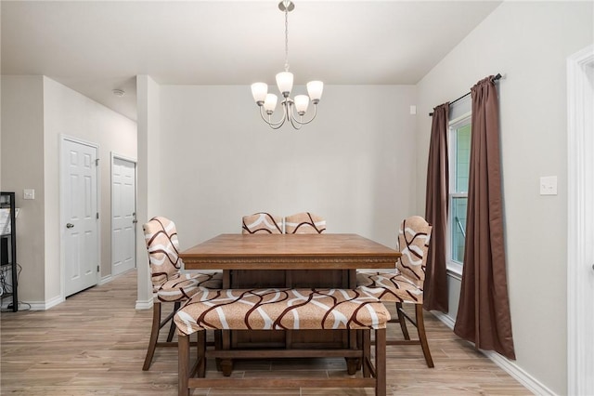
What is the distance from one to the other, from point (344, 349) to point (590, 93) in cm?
202

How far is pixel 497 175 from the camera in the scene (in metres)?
2.21

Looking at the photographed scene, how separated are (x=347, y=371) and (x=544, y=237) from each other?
1494 mm

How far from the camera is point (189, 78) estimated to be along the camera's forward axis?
12.0ft

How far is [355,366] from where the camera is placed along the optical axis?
2.12m

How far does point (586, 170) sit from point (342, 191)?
2.42m

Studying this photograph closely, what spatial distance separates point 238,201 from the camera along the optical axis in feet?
12.8

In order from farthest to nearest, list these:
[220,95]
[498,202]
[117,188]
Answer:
[117,188] → [220,95] → [498,202]

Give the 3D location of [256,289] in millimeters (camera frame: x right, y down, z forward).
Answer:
(-260, 588, 2039)

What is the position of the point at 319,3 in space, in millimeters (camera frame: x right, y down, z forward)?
(162, -1386, 2262)

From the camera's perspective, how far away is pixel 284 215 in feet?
12.8

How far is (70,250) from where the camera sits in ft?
12.8

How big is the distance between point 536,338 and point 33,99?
5.02 meters

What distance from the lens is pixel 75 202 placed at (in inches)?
157

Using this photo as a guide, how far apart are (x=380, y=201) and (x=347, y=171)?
55cm

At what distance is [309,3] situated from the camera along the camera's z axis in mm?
2258

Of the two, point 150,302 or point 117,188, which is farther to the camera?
point 117,188

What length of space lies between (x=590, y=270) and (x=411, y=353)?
1316mm

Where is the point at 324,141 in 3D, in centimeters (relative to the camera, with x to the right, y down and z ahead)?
(33, -69, 388)

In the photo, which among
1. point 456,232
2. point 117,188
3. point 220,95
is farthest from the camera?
point 117,188

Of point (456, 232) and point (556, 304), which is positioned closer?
point (556, 304)

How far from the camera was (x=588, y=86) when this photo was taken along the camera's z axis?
1.67m

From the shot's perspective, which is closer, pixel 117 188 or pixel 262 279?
pixel 262 279
